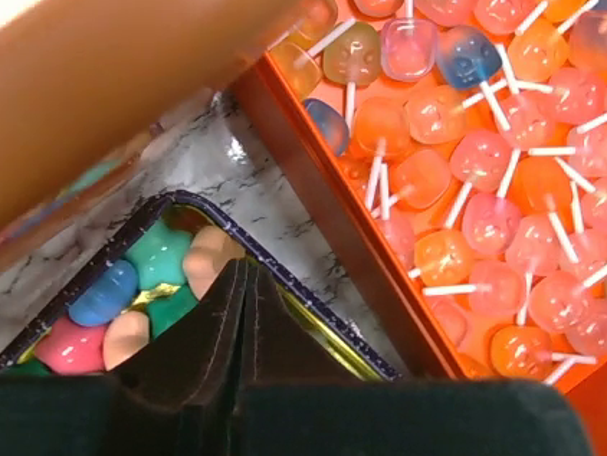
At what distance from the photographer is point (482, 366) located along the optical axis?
214 mm

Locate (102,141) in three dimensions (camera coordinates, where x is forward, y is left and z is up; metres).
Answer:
(0.043, 0.016, 0.007)

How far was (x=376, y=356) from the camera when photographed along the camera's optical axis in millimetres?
159

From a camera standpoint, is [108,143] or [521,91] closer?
[108,143]

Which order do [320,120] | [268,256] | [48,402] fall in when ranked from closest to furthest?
1. [48,402]
2. [268,256]
3. [320,120]

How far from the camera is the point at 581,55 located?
0.22 metres

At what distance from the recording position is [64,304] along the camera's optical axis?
0.522 feet

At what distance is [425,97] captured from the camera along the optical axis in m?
0.21

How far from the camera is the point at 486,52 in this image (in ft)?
0.69

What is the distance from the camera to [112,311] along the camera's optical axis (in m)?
0.17

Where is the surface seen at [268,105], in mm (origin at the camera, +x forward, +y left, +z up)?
(164, 10, 36)

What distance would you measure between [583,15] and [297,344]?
7.59 inches

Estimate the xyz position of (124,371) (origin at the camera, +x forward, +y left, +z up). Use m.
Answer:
(0.081, 0.026, -0.021)

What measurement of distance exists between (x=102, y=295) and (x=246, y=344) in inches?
3.70

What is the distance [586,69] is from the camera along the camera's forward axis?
0.720ft

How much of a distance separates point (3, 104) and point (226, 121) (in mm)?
165

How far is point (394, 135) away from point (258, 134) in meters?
0.05

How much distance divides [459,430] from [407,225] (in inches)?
6.94

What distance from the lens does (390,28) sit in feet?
0.66

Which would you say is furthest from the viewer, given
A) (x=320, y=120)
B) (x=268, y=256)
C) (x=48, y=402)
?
(x=320, y=120)

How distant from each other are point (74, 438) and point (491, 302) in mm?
200

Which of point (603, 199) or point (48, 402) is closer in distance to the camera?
point (48, 402)

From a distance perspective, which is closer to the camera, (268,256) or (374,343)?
(268,256)
